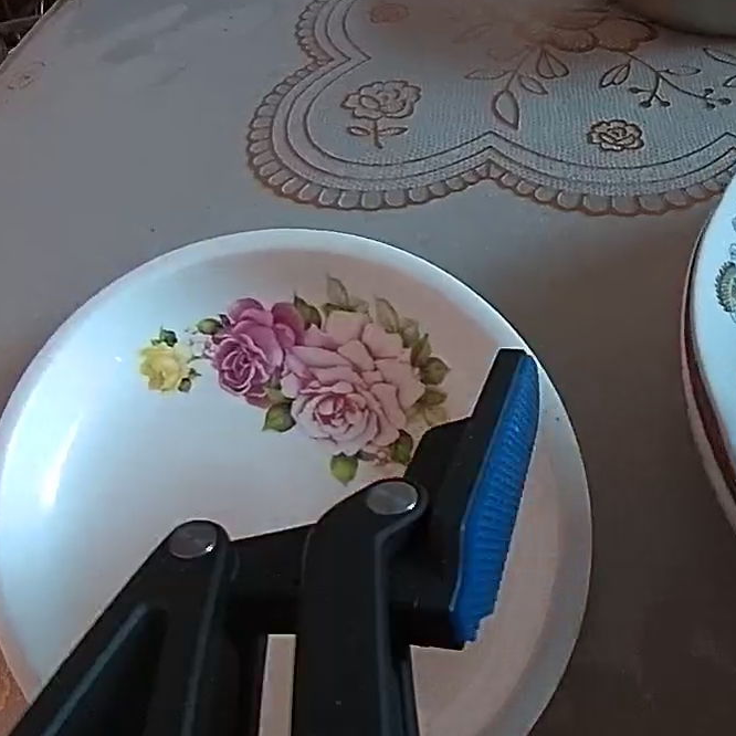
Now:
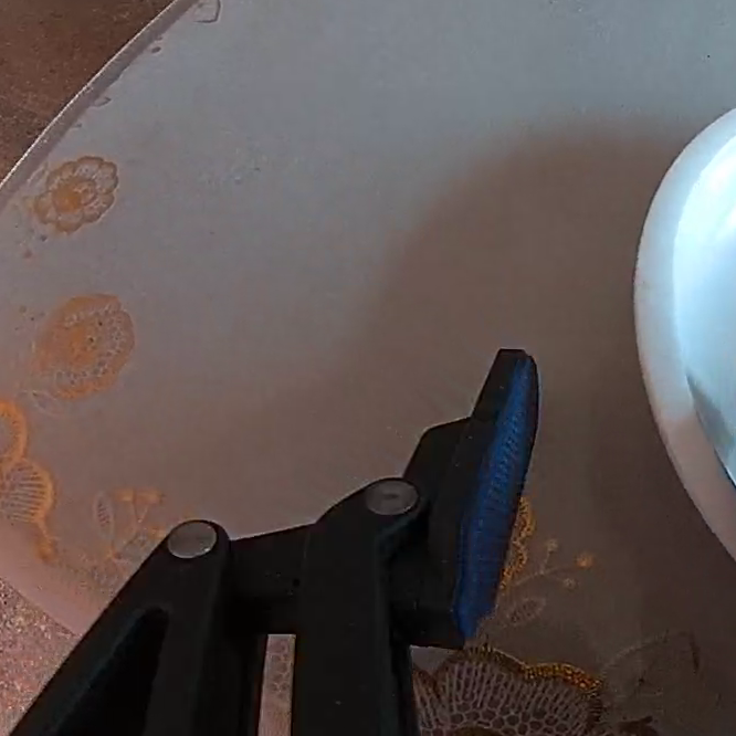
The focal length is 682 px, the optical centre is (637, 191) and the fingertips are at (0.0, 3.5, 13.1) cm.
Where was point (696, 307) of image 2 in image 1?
[51, 517]
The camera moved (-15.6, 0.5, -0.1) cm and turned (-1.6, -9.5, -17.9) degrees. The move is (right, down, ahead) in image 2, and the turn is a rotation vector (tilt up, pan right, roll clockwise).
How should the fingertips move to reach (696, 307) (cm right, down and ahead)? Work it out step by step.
In image 1: (51, 517)
Lens distortion: too large to triangulate
Estimated depth ≈ 13.9 cm
Right of the camera = (x - centre x) * depth / focal length = (696 - 637) * 13.9 / 682 = 1.2 cm
Down from the camera = (y - centre y) * depth / focal length = (307 - 191) * 13.9 / 682 = 2.4 cm
Offset = (right, down, depth) - fingertips = (1.2, 2.4, 13.9) - (0.0, 3.5, 13.1) = (1.2, -1.1, 0.8) cm
Between the fingers? maybe
